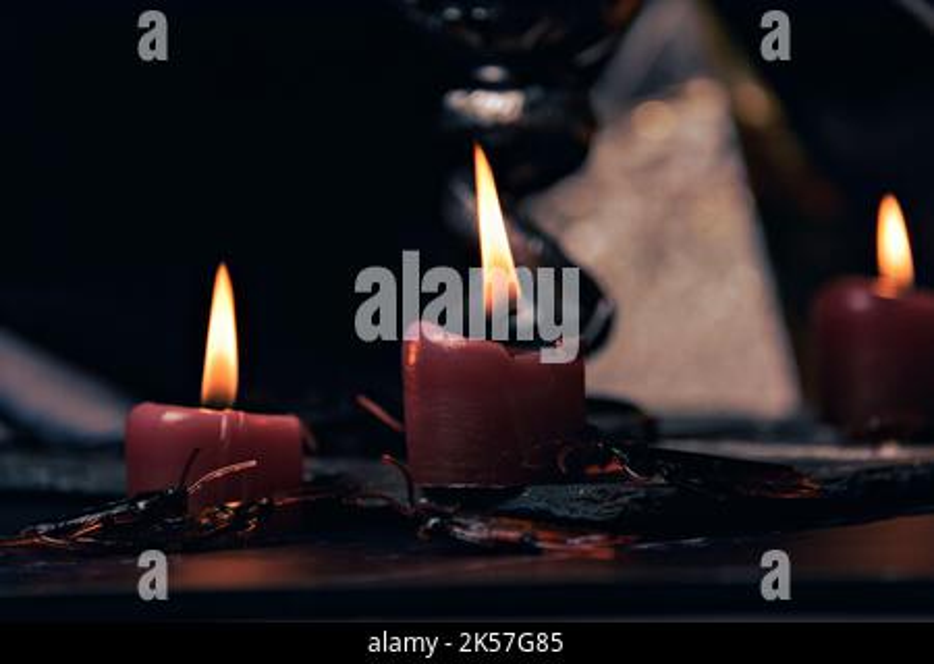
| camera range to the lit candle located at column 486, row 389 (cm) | 38.0 |
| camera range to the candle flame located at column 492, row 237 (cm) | 38.1 |
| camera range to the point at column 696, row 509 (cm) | 37.9 |
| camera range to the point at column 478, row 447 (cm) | 38.0 |
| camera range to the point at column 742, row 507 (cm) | 38.3 |
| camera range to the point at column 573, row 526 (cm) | 37.3 |
